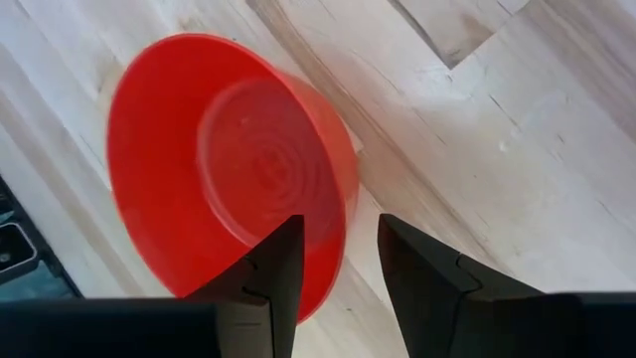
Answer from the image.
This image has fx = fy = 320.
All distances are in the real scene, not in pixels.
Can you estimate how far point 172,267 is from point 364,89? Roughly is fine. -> 12 cm.
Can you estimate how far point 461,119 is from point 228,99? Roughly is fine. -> 10 cm.
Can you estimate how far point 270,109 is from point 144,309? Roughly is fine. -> 13 cm.
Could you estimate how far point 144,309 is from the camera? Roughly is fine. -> 3 cm.
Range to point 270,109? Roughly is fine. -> 15 cm.
